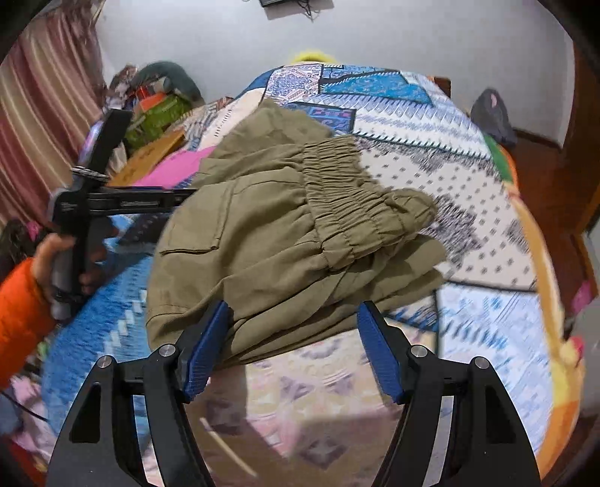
Give me the depth of the surface at (146,365). Measure in mm. Leave out the unit.
Answer:
61
Is the surface at (410,218) more than 200 millimeters from where the picture was taken? (Y/N)
Answer:
N
hey which is further back, the surface at (195,74) or the surface at (463,178)
Answer:
surface at (195,74)
